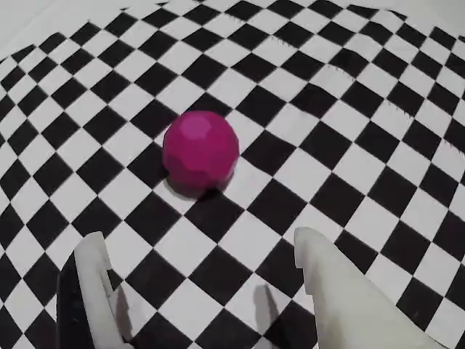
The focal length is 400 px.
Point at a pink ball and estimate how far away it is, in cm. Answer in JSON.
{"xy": [200, 143], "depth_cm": 15.7}
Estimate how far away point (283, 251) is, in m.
0.169
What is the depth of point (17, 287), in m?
0.151
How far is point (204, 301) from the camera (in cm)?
15.7
